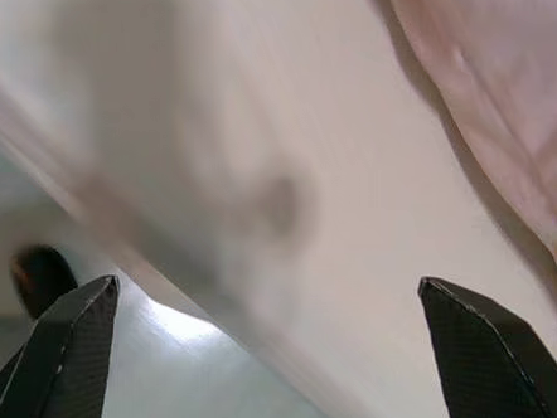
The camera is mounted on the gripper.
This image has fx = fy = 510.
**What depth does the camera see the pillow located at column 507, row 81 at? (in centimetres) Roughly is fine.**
18 centimetres

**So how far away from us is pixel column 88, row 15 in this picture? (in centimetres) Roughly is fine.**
19 centimetres

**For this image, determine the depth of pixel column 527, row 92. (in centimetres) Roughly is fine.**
18 centimetres

